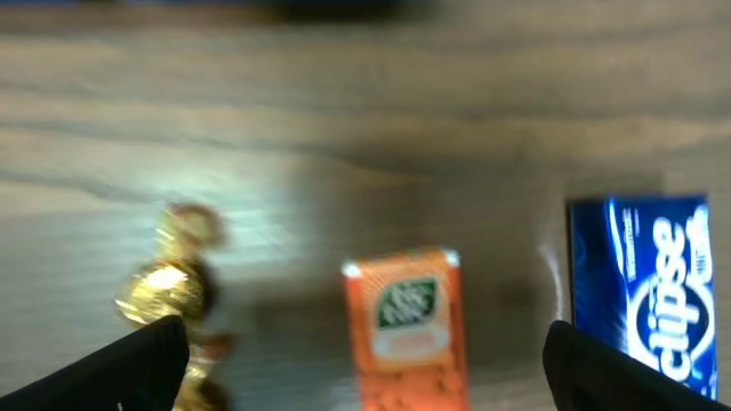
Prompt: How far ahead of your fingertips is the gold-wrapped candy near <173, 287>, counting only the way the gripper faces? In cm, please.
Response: Approx. 2.2 centimeters.

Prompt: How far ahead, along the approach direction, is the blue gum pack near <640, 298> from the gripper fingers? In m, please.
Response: Close to 0.029 meters.

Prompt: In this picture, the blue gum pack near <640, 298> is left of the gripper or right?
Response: Easy: right.

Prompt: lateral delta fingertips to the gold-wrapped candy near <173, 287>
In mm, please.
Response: 63 millimeters left to line up with the gold-wrapped candy near <173, 287>.

